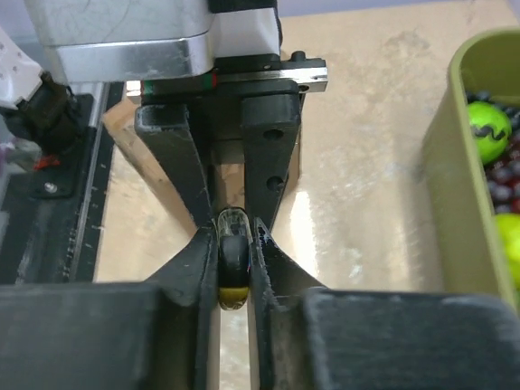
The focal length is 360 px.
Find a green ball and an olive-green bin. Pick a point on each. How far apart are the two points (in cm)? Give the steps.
Green ball: pixel (490, 125), depth ≈ 40.2 cm
Olive-green bin: pixel (486, 61), depth ≈ 41.5 cm
Offset across the image ≈ 7.7 cm
Depth offset = 41.5 − 40.2 = 1.3 cm
Straight-line distance = √(offset across the image² + depth offset²) = √(7.7² + 1.3²) = 7.8 cm
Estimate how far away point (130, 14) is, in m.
0.08
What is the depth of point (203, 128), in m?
0.16
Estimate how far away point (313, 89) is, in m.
0.14
